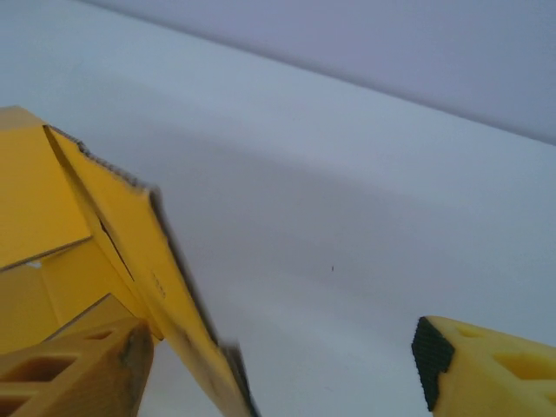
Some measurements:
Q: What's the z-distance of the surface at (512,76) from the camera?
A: 16.0 inches
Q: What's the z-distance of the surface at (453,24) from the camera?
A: 15.2 inches
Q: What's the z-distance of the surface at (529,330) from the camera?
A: 12.0 inches
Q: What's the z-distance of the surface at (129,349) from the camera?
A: 3.3 inches
